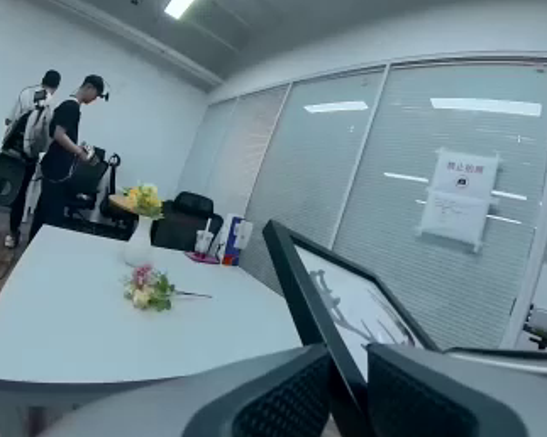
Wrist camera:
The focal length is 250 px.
How far away does the point at (383, 12) sit from the point where this was shot, in centimetres? Reply in plain English.

172 cm, roughly.

Is the separation between the point at (475, 256) and the camera under 200 cm?

Yes

camera to the point at (456, 0) distance pls
Give it in centimetres. Reply in plain English.

Estimated at 120 cm.

Find the distance between the point at (461, 119) and the camera. Give it in centimetres. Reply in plain English.

Roughly 106 cm from the viewpoint.

What's the camera depth reading for the point at (268, 163), in centimetres? Reply in plain English.

Somewhere near 234 cm.

I need to know if the point at (236, 61) is closer than 200 cm to the camera.

No

